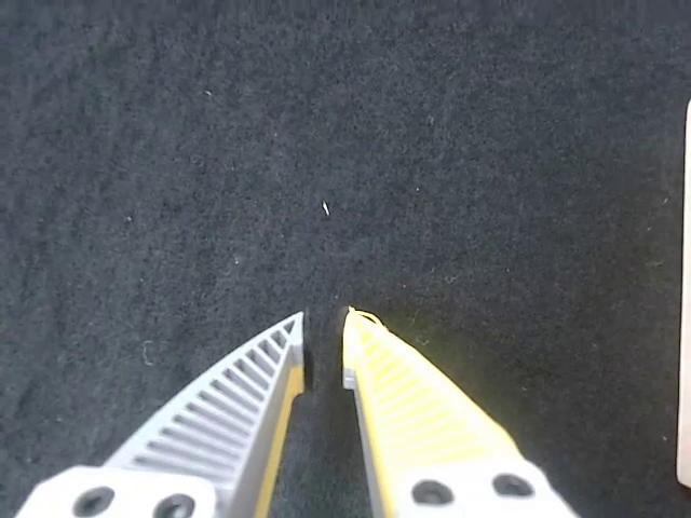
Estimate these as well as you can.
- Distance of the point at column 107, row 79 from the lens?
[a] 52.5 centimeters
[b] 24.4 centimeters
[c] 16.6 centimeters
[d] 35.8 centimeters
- [c] 16.6 centimeters
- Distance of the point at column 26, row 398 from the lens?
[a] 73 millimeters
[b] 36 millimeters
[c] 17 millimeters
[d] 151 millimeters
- [d] 151 millimeters
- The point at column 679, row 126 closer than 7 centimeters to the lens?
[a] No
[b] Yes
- [a] No
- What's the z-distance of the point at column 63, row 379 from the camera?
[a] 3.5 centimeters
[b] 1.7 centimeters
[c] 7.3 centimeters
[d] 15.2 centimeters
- [d] 15.2 centimeters
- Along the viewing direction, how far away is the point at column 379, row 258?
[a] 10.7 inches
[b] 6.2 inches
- [b] 6.2 inches
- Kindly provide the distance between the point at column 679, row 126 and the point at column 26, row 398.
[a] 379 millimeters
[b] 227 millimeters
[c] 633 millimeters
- [b] 227 millimeters
